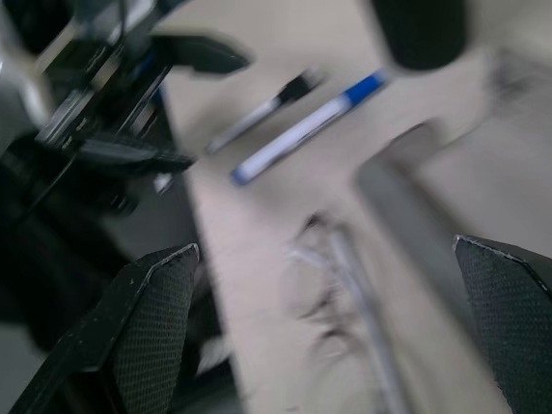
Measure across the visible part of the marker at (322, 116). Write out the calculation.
Real size ≈ 13.6 cm
Edges: (233, 181), (382, 74)
Size in pixels = √((382 − 233)² + (181 − 74)²) = 183 px
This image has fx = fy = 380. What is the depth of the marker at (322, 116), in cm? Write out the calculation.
Depth = focal length × real size ÷ size in pixels = 380 × 13.6 ÷ 183 = 28.2 cm
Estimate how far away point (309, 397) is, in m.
0.184
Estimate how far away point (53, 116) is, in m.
0.226
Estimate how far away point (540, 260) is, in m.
0.076
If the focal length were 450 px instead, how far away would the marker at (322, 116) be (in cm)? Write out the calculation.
Depth = focal length × real size ÷ size in pixels = 450 × 13.6 ÷ 183 = 33.4 cm
